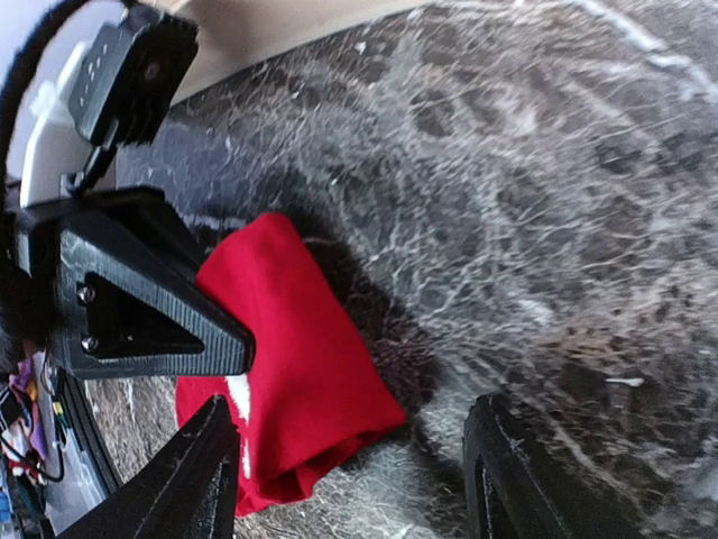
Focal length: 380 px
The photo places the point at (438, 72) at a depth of 11.2 cm.
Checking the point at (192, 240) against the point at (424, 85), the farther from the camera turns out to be the point at (192, 240).
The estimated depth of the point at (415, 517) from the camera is 9.9 cm.
